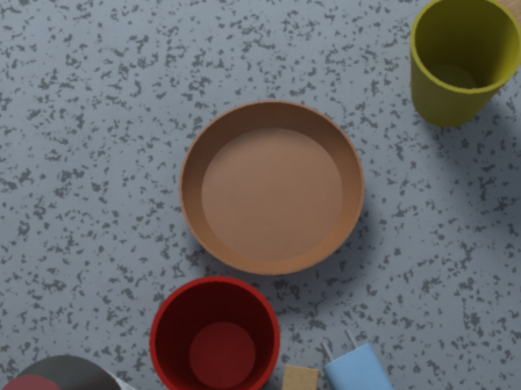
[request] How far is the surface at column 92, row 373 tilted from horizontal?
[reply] ~65°
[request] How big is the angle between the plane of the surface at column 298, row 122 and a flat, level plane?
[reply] ~52°
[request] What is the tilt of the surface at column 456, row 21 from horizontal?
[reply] ~82°
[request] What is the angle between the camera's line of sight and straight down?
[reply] ~19°
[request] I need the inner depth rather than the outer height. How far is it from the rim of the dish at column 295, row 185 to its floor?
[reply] ~20 mm
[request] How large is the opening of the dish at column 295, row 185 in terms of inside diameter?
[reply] ~128 mm
